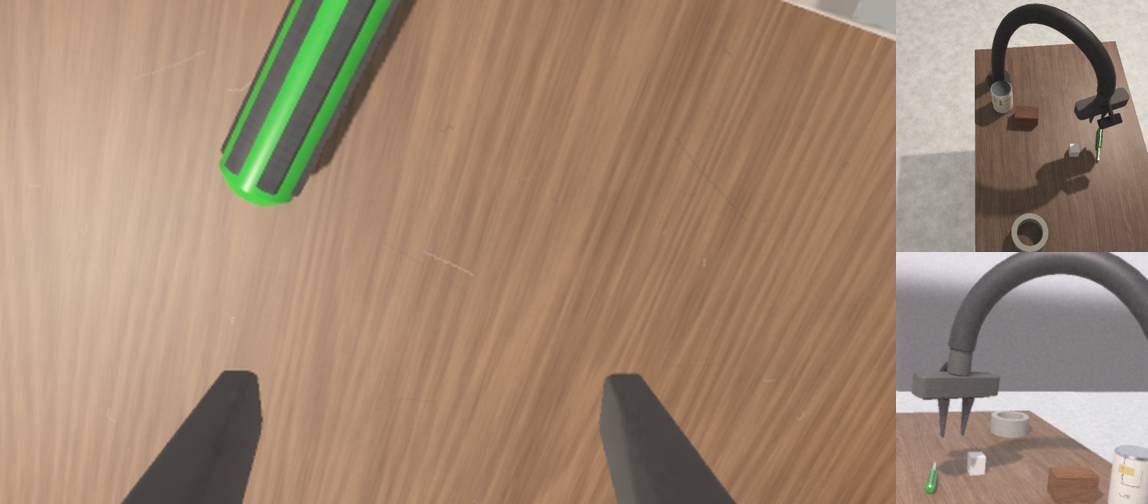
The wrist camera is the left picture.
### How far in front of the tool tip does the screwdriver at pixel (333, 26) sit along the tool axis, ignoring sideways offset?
3 in or so.

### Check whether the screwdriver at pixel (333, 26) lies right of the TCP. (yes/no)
no

